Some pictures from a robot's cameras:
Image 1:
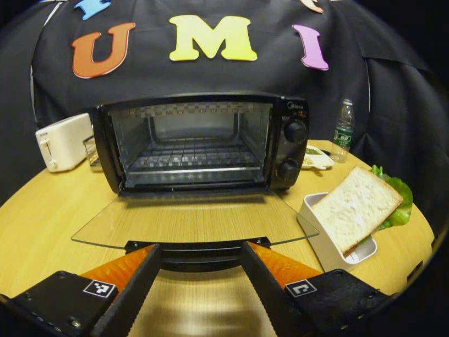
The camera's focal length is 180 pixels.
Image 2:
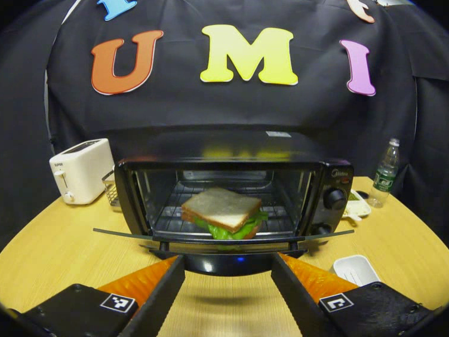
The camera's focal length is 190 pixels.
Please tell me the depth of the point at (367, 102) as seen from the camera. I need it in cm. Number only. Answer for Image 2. 56.4
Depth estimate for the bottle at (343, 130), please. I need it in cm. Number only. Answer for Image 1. 41.0
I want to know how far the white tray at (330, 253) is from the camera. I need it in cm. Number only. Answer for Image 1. 16.1
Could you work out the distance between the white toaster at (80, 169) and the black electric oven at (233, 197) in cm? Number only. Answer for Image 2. 39.3
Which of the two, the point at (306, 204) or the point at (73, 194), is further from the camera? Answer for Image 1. point at (73, 194)
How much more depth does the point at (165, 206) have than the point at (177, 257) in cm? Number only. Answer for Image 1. 14.7
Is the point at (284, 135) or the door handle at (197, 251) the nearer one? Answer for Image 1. door handle at (197, 251)
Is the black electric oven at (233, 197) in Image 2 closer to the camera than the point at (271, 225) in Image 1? No.
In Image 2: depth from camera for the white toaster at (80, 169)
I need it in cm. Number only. 38.7
